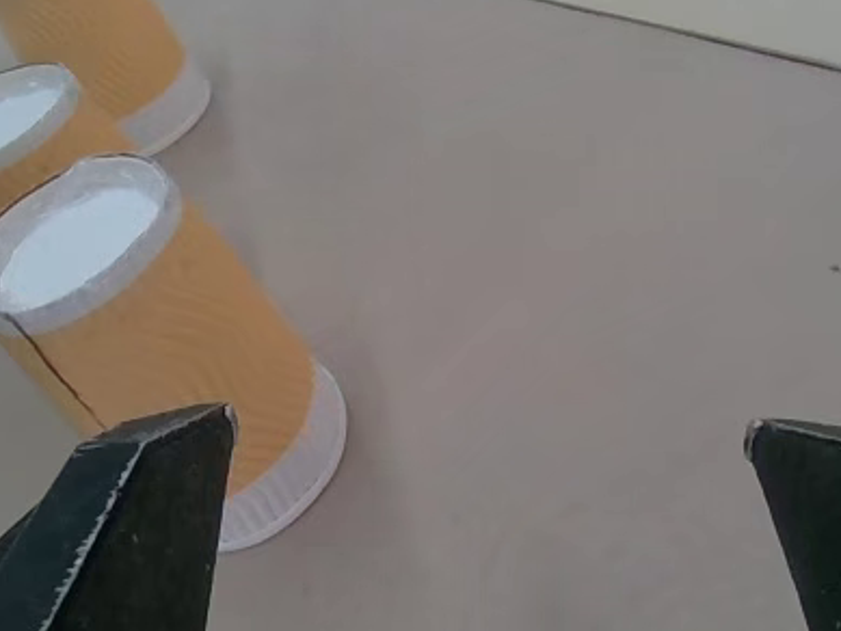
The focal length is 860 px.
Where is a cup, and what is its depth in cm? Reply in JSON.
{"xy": [102, 271], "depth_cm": 17.8}
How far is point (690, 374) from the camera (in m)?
0.221
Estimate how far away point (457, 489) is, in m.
0.220
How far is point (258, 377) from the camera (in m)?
0.210
